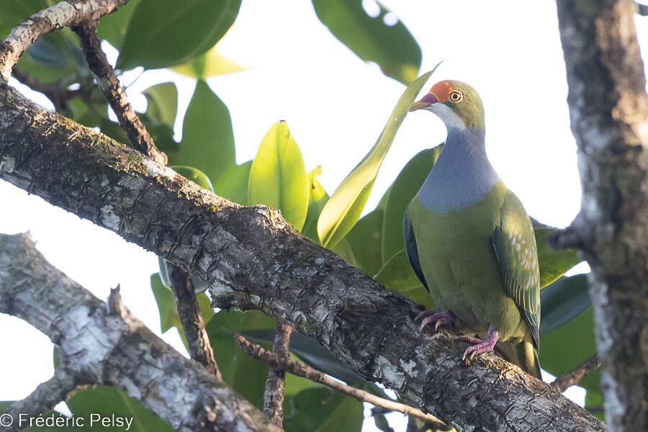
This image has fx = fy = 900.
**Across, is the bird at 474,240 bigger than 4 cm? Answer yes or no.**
yes

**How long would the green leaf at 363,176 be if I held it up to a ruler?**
approximately 15.0 cm

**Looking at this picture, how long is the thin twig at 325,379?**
approximately 15.0 cm

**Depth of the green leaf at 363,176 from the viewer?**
approximately 63.0 cm

